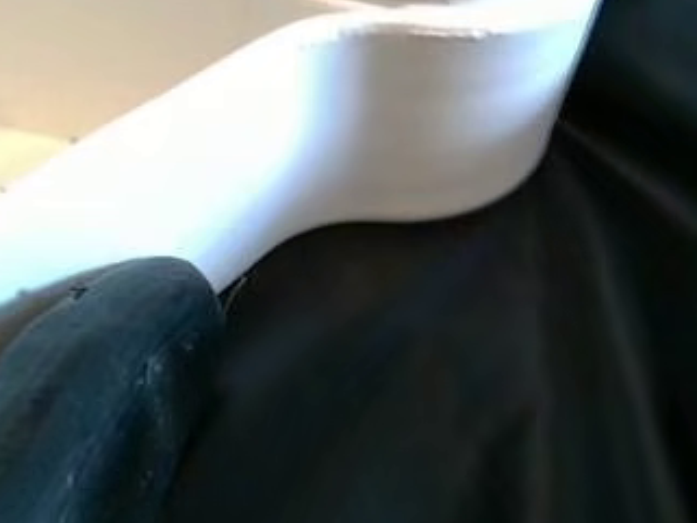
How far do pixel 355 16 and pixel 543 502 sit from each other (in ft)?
0.192

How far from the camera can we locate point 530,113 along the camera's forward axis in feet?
0.390

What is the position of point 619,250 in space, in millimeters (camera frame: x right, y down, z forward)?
(39, -2, 123)

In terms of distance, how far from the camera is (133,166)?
0.302 ft

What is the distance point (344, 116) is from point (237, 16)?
0.017m

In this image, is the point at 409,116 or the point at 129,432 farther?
the point at 409,116

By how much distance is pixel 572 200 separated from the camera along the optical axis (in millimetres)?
132

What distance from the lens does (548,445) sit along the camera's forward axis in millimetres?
103

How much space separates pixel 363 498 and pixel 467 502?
11mm

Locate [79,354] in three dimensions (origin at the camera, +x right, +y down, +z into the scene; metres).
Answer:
(-0.022, 0.007, 0.073)

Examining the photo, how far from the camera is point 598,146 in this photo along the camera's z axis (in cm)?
13.8

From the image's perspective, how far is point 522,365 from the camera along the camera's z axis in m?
0.112

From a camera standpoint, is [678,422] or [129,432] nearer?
[129,432]

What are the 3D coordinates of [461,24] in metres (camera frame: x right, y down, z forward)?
(0.013, -0.028, 0.103)

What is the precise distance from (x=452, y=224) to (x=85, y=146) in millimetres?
61

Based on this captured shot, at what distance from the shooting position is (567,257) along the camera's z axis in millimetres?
124

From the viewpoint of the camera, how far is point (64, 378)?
0.229 feet

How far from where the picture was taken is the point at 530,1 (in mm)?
108

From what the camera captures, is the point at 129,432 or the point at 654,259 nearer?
the point at 129,432

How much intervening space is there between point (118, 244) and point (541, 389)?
5.3cm

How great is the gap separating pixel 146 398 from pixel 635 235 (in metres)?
0.077
